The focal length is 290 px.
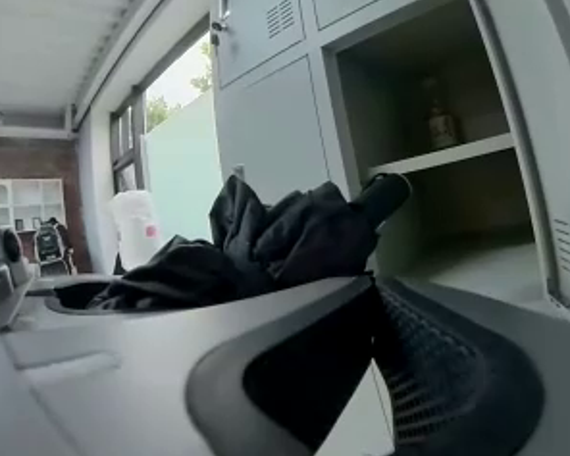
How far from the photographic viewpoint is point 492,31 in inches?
8.51

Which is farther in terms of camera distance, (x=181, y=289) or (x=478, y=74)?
(x=478, y=74)

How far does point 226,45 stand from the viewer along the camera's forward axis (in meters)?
0.564

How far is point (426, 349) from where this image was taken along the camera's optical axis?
0.263 ft

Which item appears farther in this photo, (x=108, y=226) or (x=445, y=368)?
(x=108, y=226)

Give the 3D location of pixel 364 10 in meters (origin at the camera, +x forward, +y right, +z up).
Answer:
(0.324, 0.100, 0.305)

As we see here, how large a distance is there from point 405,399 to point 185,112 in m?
2.472

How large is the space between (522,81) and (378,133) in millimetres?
304

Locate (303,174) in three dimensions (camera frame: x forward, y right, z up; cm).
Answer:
(47.2, 2.8, 8.6)

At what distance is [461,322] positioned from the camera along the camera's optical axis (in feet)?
0.236

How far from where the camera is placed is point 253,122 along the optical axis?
1.755 feet

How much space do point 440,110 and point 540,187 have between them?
1.373 ft

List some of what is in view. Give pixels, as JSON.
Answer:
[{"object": "umbrella", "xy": [282, 222]}]

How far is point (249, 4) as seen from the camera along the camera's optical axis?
1.614 feet

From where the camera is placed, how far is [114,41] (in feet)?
7.391

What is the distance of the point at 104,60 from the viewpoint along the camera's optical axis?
249.3 centimetres

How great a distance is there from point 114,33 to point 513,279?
327.4 cm

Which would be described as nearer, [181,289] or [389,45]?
[181,289]
